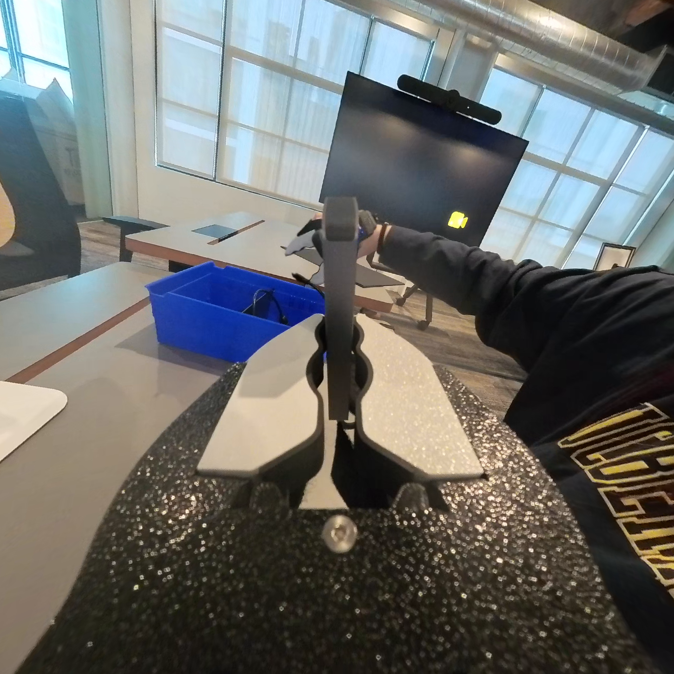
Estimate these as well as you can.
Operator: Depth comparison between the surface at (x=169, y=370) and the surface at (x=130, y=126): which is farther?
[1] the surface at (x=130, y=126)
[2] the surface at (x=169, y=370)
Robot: 1
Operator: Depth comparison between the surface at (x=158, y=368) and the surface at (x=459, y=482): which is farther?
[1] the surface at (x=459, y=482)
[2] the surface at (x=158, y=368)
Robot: 2
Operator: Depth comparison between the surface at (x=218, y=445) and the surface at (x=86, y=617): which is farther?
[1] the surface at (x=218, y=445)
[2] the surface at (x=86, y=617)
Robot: 1
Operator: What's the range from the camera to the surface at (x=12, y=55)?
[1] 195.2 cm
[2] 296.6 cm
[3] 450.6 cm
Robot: 2
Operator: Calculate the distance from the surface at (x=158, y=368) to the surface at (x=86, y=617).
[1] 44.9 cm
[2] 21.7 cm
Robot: 1
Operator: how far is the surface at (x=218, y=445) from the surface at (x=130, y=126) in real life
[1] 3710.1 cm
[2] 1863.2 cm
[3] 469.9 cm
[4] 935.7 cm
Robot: 3
